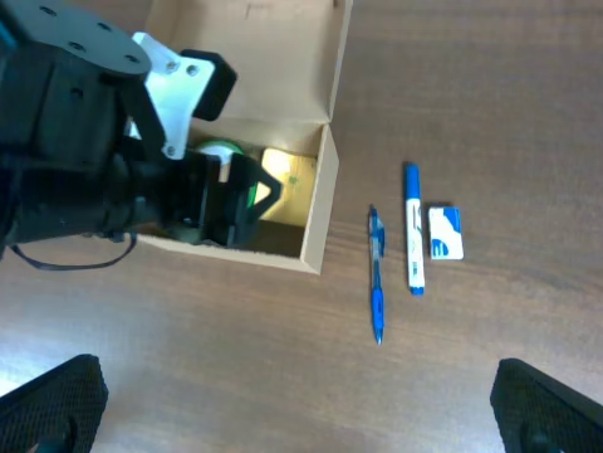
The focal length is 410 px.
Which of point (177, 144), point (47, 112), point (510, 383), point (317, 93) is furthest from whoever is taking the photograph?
point (317, 93)

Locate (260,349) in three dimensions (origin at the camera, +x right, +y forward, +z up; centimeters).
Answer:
(-4.5, 45.3, -13.6)

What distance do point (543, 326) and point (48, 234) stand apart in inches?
16.96

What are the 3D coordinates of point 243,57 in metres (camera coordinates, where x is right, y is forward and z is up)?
(-0.060, 0.419, 0.174)

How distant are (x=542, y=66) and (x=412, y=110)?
0.494 ft

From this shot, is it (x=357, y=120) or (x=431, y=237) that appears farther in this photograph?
(x=357, y=120)

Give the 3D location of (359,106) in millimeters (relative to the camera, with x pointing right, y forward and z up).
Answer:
(71, 491, 145)

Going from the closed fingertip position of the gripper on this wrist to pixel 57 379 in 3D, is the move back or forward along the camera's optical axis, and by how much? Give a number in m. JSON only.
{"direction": "back", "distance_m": 0.017}

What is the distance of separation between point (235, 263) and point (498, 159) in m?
0.317

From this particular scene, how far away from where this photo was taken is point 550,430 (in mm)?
74

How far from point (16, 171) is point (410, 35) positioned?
0.459 metres

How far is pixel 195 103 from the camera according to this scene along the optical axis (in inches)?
10.69

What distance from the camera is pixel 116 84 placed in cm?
18.2

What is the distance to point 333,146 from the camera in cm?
42.7

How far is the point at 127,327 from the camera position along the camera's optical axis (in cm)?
48.9

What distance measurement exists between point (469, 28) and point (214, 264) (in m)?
0.416

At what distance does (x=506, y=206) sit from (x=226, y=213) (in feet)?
1.007

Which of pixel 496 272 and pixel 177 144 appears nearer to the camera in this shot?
pixel 177 144

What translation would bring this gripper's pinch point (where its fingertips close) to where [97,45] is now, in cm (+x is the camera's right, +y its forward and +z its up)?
(-9.1, 8.6, 11.6)

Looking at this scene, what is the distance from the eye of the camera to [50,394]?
75 mm

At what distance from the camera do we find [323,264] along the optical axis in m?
0.460

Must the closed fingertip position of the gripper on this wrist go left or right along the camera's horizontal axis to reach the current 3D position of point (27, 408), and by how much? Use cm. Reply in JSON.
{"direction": "left", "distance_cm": 4.7}

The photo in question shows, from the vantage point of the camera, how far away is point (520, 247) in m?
0.423

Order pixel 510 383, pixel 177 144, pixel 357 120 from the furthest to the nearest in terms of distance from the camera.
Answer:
pixel 357 120
pixel 177 144
pixel 510 383

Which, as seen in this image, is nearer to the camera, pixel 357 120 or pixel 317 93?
pixel 317 93

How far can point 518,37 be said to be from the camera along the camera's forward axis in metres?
0.471

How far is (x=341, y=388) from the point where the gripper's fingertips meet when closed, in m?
0.362
